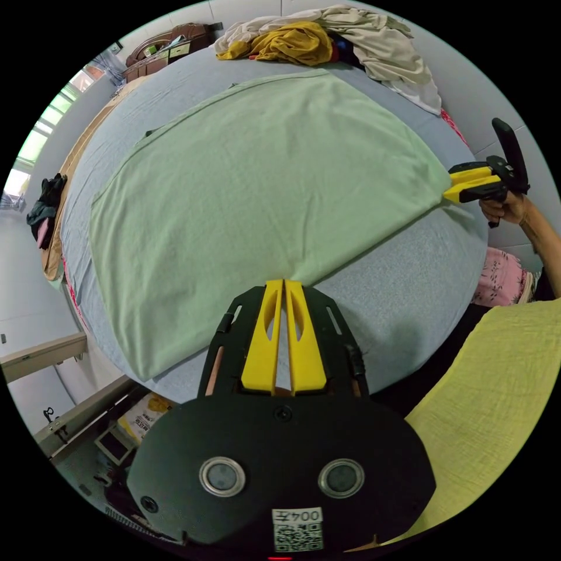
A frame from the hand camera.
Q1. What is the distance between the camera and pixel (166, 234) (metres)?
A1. 0.186 m

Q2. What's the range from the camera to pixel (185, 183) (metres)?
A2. 0.183 m

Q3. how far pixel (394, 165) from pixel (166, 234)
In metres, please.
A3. 0.359 m

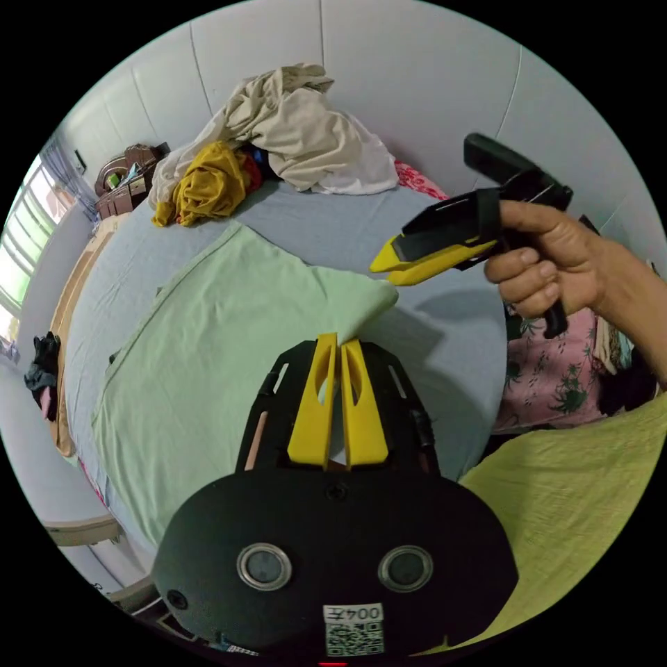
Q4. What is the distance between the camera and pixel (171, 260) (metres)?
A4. 0.339 m

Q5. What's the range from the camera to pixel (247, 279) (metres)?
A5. 0.302 m

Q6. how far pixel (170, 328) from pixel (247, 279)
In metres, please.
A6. 0.168 m

